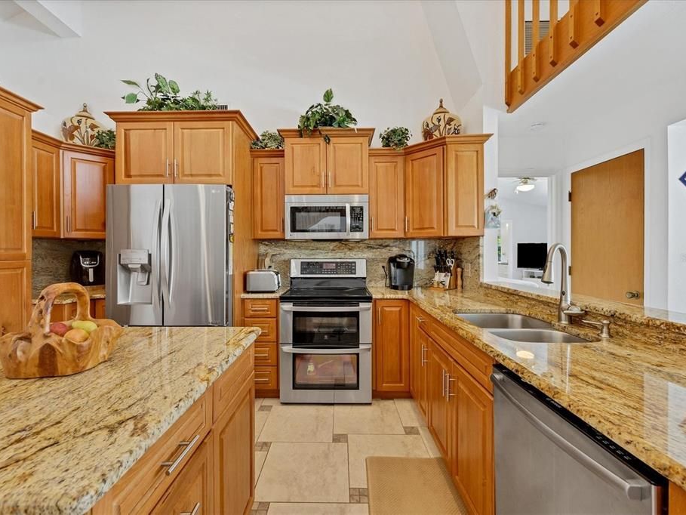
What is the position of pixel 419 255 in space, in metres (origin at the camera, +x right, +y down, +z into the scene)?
(0.82, -0.02, 3.45)

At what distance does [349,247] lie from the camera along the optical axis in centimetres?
343

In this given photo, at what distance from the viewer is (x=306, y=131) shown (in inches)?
117

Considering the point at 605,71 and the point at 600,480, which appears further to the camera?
the point at 605,71

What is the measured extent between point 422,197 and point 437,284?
2.89 ft

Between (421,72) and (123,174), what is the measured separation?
2.98m

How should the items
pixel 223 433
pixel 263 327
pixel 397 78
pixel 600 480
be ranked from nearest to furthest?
1. pixel 600 480
2. pixel 223 433
3. pixel 263 327
4. pixel 397 78

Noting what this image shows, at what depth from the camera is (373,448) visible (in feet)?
7.09

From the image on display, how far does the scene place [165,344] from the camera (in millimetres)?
1193

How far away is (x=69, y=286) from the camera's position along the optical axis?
943mm

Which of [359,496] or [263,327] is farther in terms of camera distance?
[263,327]

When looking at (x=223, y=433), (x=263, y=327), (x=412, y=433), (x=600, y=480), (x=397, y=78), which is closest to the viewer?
(x=600, y=480)

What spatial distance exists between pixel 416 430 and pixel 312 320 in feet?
3.77

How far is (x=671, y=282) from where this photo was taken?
2.34 m

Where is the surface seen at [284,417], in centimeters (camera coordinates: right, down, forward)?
(-46, 127, 254)

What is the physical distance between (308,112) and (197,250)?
161 cm

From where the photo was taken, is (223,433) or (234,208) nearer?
(223,433)

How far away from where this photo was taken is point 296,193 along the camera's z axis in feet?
9.93

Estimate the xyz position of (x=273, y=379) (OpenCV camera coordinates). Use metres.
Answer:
(-0.61, 1.07, 2.82)

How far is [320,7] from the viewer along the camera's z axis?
11.0ft

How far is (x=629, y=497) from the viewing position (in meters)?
0.69

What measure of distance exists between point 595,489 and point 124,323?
2.81m

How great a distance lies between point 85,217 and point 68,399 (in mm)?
2836
